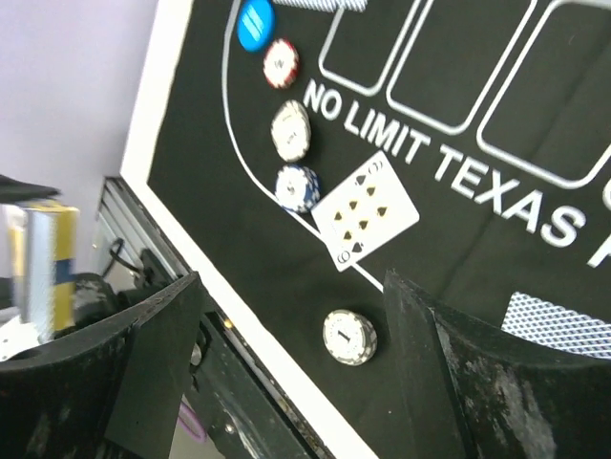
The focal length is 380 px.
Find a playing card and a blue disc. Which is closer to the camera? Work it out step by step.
Playing card: at (369, 207), depth ≈ 30.2 cm
Blue disc: at (258, 18), depth ≈ 37.8 cm
Compare the depths: 30.2 < 37.8
Closer to the camera: playing card
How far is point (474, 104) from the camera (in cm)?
24.5
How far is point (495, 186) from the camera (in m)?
0.24
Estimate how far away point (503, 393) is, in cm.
6.0
